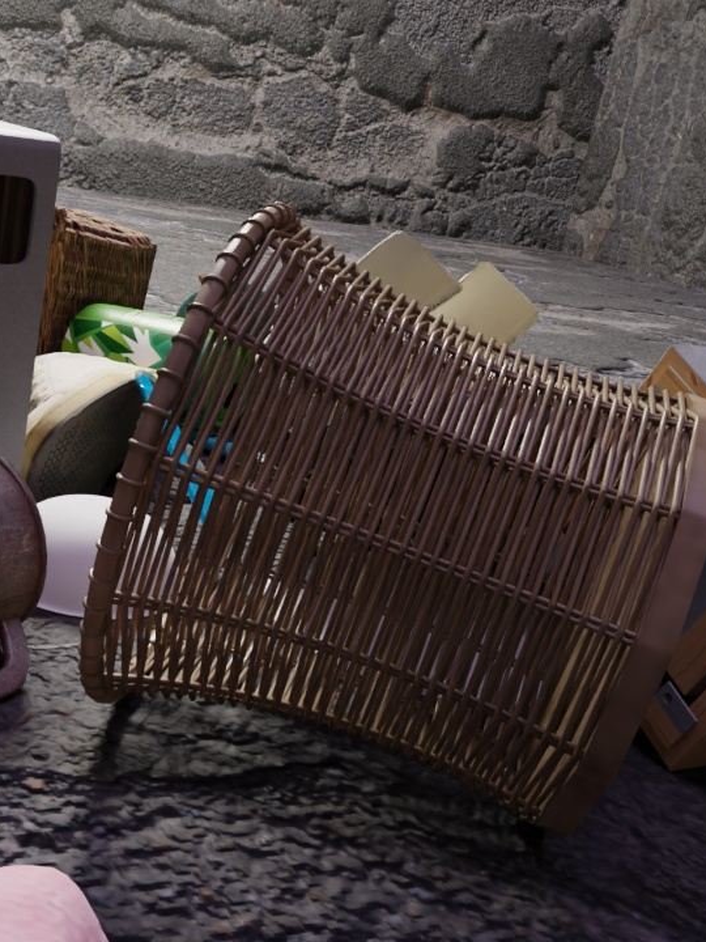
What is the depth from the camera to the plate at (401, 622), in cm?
68.4
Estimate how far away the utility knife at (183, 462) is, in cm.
71.4
